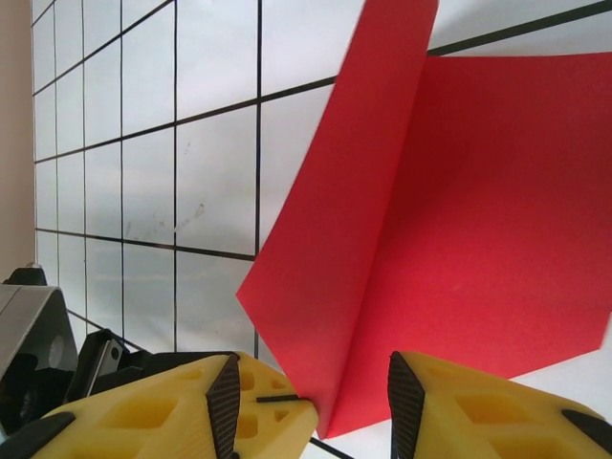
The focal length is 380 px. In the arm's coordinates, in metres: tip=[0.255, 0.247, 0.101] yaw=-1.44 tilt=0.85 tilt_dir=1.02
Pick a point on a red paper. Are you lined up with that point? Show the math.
Red paper: pixel (464, 253)
Going straight down, the gripper lands at: (452, 317)
Gap right in the image ≈ 0.007 m
Gap up in the image ≈ 0.027 m
Image right, in the arm's axes = (cos(yaw), sin(yaw)) = (cos(-1.44), sin(-1.44)) = (0.130, -0.991)
Image up, in the arm's axes = (-sin(yaw), cos(yaw)) = (0.991, 0.130)
Move = gap right · image right + gap up · image up = 0.007 · (0.130, -0.991) + 0.027 · (0.991, 0.130) = (0.028, -0.003) m
Goal = tip + move = (0.255, 0.247) + (0.028, -0.003) = (0.283, 0.244) m
Distance to move = √(0.028² + (-0.003)²) = 0.028 m
Lined up (within 0.02 m)? 0.028 ≥ 0.02, so no
